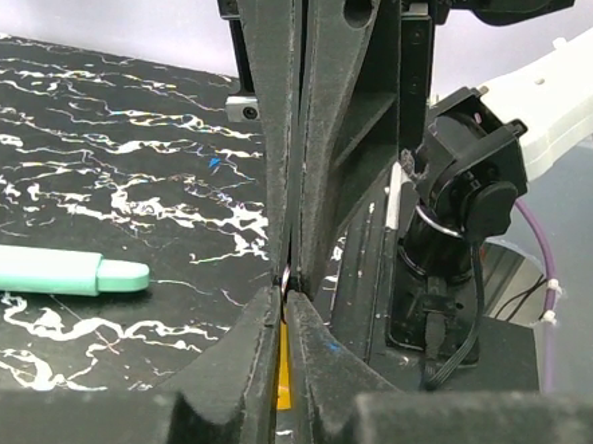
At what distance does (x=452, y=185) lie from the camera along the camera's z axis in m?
0.356

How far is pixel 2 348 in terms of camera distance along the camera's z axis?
356 millimetres

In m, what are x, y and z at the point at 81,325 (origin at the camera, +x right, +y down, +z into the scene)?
(-0.157, 0.075, 0.377)

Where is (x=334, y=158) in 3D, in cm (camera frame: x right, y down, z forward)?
(1.1, -1.8, 15.5)

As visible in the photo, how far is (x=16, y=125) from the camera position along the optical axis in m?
0.543

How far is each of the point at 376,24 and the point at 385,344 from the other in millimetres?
287

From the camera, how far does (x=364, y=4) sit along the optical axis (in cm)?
14.5

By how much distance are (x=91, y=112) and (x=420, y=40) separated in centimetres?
48.5

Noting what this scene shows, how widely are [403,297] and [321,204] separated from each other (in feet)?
0.973

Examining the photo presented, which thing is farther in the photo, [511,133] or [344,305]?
[344,305]

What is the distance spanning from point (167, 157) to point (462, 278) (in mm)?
305

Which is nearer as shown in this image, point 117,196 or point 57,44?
point 117,196

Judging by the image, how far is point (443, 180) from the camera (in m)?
0.357

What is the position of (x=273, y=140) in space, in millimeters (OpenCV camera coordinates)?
(-7, -23, 148)

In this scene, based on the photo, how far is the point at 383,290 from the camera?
0.437m

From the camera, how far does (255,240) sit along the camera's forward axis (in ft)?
1.510

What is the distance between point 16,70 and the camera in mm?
621

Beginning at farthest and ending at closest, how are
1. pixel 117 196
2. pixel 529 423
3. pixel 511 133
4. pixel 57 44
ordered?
pixel 57 44 > pixel 117 196 > pixel 511 133 > pixel 529 423

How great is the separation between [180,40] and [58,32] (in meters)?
0.173

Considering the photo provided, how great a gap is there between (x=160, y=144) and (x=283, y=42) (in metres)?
0.421

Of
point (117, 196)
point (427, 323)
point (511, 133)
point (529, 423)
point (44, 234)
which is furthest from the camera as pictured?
point (117, 196)

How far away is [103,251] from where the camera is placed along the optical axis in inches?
16.99

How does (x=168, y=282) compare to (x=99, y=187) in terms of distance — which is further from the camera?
(x=99, y=187)
